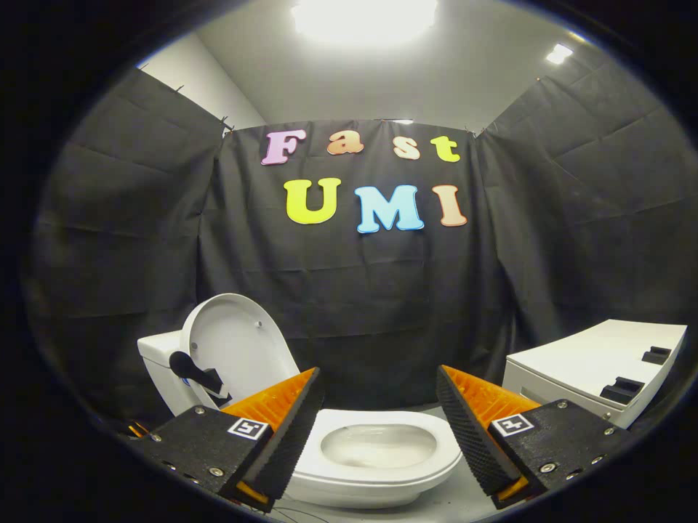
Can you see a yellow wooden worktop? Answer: no
